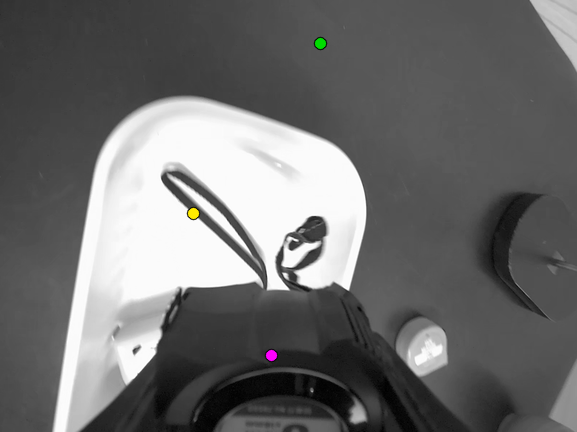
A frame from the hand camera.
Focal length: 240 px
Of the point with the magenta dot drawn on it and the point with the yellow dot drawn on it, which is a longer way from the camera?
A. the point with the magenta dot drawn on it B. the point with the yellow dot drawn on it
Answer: B
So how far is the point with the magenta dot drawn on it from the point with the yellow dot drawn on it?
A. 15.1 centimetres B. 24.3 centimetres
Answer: A
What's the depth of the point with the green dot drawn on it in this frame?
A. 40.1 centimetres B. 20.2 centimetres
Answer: B
